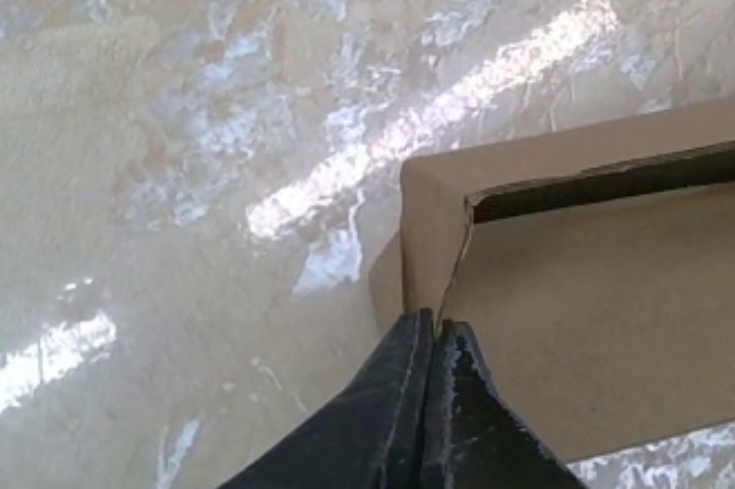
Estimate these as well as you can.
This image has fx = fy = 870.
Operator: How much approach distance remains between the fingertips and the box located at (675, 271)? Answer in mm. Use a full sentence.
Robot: The forward distance from the fingertips along the tool axis to the box located at (675, 271) is 33 millimeters.
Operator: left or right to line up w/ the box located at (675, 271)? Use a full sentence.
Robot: Measured against the claw, the box located at (675, 271) lies right.
